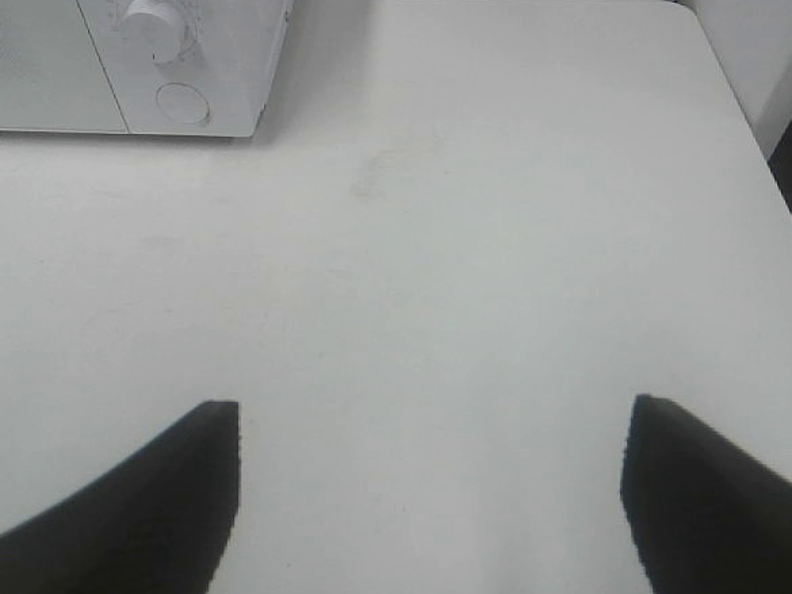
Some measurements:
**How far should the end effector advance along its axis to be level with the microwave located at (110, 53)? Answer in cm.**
38.2 cm.

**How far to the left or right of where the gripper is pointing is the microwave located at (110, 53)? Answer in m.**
About 0.208 m to the left.

